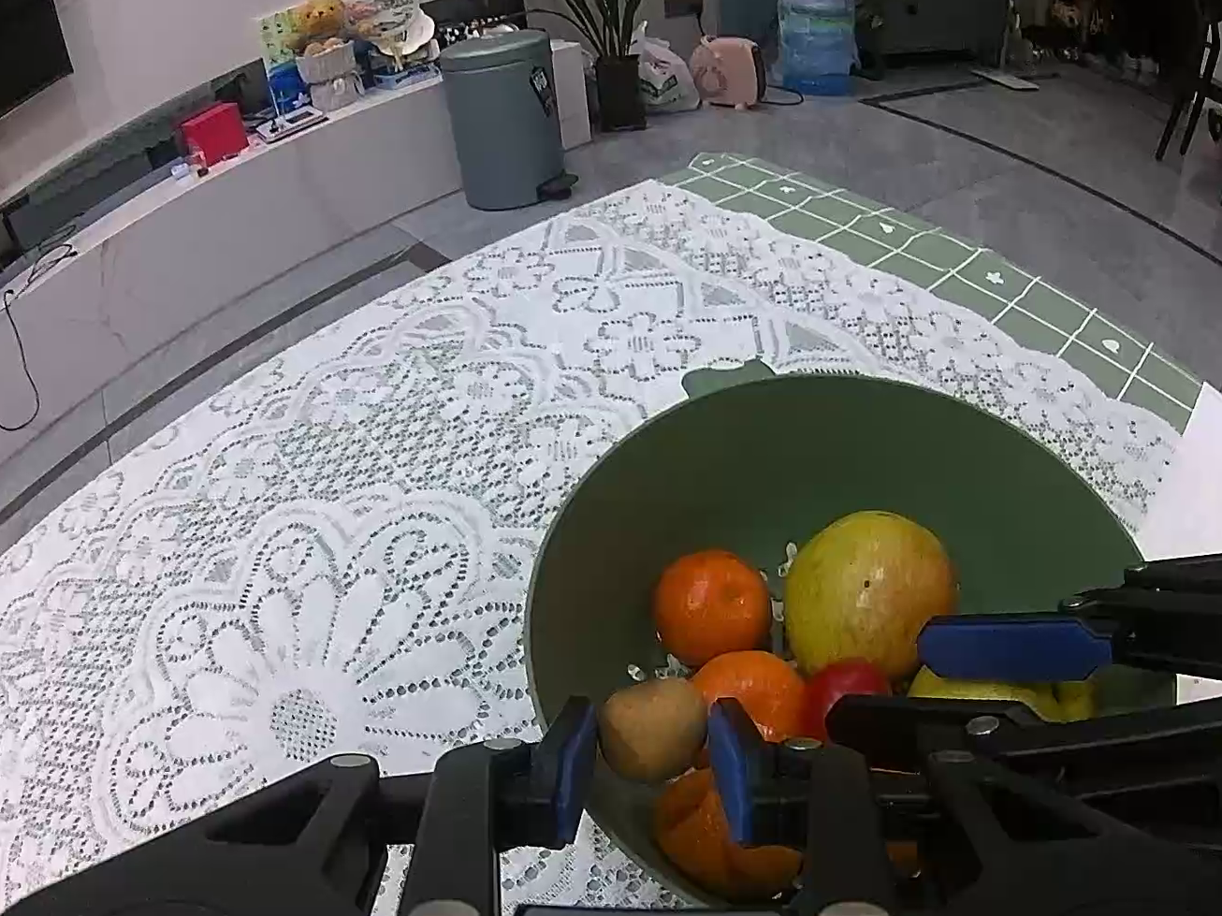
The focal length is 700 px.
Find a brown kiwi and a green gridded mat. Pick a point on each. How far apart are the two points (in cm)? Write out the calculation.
Brown kiwi: at (651, 728), depth: about 14.9 cm
Green gridded mat: at (976, 272), depth: about 44.3 cm
Offset in the image plane: about 34.0 cm
Depth offset = 44.3 - 14.9 = 29.4 cm
Total distance = sqrt(offset in the image plane^2 + depth offset^2) = sqrt(34.0^2 + 29.4^2) = 44.9 cm
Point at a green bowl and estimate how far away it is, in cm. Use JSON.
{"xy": [741, 458], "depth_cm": 25.8}
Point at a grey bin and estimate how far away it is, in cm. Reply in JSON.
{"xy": [503, 118], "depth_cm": 128.1}
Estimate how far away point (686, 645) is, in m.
0.241
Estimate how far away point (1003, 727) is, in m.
0.124
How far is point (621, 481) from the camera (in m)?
0.231
